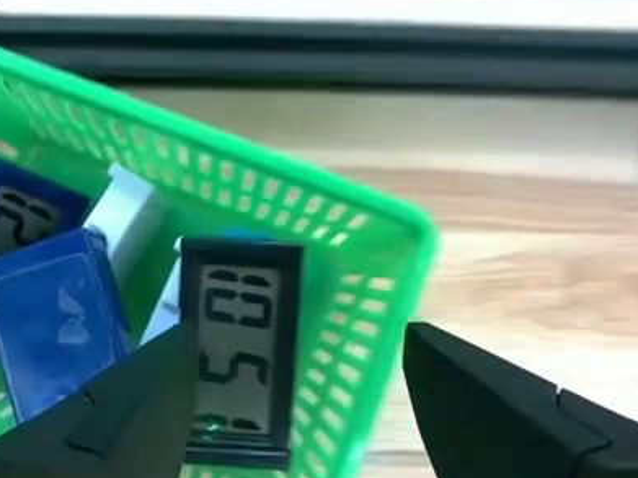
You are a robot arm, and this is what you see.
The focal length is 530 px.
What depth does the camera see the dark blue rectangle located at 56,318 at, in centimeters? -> Somewhere near 13.5 cm.
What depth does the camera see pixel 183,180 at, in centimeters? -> Somewhere near 17.5 cm.
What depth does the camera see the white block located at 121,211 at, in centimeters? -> Somewhere near 15.4 cm.
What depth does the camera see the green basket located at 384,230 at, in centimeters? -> Somewhere near 15.7 cm.
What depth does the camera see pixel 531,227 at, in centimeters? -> Somewhere near 20.9 cm.
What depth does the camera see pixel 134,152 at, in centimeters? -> Somewhere near 16.3 cm.
